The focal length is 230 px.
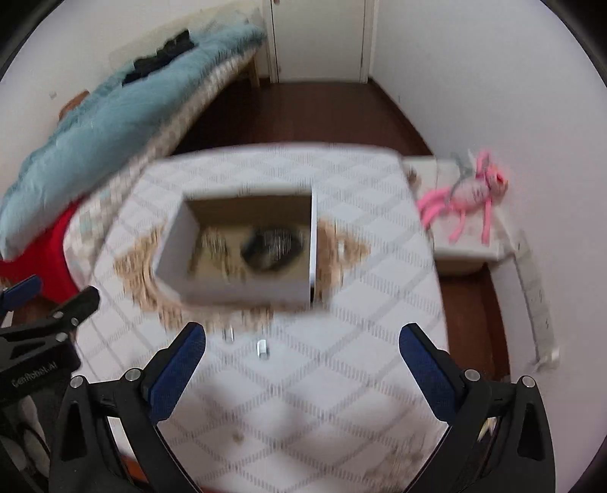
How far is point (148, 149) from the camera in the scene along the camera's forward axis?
484mm

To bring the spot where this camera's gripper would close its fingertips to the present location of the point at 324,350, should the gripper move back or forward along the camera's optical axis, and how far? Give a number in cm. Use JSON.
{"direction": "forward", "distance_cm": 11.6}

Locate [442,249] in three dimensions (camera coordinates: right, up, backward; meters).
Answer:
(0.398, 0.022, -0.579)

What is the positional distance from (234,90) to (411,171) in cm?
201.1

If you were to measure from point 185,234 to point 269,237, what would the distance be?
4.59 inches

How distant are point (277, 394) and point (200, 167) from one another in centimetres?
42.3

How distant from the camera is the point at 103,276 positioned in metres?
0.297

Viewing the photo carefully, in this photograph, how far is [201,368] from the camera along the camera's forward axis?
234 millimetres

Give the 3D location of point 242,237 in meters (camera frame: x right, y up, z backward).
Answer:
(-0.084, 0.028, -0.321)

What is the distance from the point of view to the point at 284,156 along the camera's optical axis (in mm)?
414

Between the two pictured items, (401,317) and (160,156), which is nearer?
(401,317)

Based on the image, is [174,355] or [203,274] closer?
[174,355]

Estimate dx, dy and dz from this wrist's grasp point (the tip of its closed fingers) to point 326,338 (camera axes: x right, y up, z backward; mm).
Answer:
(27, -55, -123)

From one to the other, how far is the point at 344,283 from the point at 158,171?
0.454m

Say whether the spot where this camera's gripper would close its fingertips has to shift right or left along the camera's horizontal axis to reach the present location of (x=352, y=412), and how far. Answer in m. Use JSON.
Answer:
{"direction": "right", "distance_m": 0.053}

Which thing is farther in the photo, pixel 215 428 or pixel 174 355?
pixel 215 428

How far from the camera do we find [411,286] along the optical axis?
278 mm

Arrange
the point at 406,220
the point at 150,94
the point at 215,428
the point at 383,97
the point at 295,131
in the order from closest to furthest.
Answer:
1. the point at 215,428
2. the point at 406,220
3. the point at 150,94
4. the point at 295,131
5. the point at 383,97

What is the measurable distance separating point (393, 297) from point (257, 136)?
1272 mm

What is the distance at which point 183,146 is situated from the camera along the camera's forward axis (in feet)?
4.045

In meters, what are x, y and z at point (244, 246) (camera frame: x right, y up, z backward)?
(-0.069, 0.013, -0.275)

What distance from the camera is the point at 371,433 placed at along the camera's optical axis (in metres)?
0.193

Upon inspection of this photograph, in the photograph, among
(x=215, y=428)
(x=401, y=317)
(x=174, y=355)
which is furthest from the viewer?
(x=401, y=317)

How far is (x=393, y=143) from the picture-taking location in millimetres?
1175

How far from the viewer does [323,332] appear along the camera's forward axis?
0.256 meters

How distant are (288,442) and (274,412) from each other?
0.038 meters

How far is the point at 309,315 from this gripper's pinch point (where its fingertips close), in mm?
141
